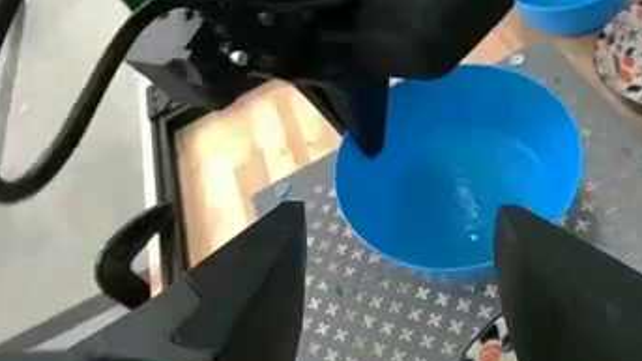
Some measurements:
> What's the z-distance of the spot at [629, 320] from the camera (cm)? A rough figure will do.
7
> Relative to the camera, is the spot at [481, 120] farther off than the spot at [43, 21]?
No.
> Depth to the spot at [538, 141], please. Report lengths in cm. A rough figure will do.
31
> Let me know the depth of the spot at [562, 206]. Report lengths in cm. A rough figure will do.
28
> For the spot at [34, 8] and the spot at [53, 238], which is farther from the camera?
spot at [34, 8]
